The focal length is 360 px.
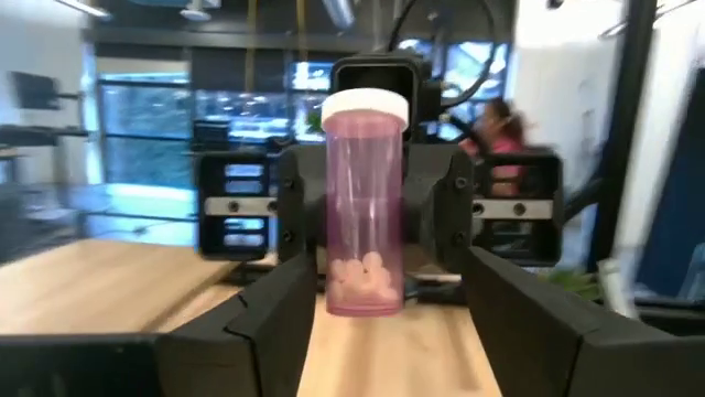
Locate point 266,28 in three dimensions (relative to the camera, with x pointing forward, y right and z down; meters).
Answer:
(3.804, -0.966, -1.862)

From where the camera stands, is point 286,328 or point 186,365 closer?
point 186,365

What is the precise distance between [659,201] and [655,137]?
75.8cm

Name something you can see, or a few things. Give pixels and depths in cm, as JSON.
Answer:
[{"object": "pink medicine bottle", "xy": [364, 210], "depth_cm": 9.5}]

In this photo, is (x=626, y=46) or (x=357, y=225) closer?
(x=357, y=225)

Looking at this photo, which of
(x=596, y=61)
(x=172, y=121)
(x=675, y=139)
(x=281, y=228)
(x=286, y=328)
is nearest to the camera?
(x=286, y=328)

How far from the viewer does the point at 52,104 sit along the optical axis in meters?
3.234

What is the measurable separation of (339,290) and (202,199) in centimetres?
11.3

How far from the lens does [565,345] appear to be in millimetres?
61

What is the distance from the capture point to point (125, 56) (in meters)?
3.941

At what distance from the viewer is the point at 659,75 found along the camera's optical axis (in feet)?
9.856

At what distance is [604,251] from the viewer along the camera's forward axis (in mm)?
582

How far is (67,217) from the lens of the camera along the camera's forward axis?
3.337 m

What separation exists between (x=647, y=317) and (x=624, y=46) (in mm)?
441

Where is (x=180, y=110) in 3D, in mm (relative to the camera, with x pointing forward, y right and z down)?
(3977, -1974, -1021)

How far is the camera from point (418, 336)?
52.9cm

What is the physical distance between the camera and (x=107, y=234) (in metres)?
3.160

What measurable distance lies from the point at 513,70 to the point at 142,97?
4008mm
